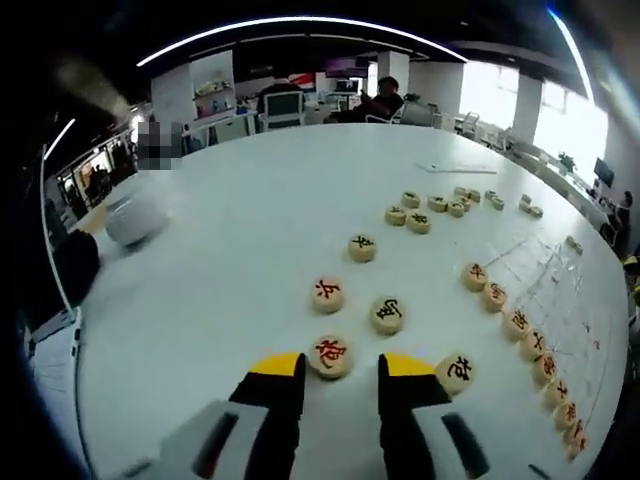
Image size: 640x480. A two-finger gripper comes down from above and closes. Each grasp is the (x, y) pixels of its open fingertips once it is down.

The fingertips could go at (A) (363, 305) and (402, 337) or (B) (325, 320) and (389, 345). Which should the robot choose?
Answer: A

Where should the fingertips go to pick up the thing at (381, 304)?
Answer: [[356, 305], [416, 327]]

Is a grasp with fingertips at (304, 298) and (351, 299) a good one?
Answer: Yes

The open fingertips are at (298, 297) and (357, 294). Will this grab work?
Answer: Yes

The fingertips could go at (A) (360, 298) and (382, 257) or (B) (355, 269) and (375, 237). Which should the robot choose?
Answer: B

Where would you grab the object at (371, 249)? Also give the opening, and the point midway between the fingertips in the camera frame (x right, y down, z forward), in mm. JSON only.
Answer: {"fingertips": [[337, 247], [386, 252]], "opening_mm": 46, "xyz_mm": [24, -9, 195]}

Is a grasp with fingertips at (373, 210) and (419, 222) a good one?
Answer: No

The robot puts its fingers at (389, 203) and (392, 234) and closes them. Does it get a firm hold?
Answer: Yes

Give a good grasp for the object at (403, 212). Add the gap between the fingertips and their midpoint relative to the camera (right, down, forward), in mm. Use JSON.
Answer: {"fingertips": [[381, 227], [407, 210]], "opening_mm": 54, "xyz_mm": [69, -48, 233]}

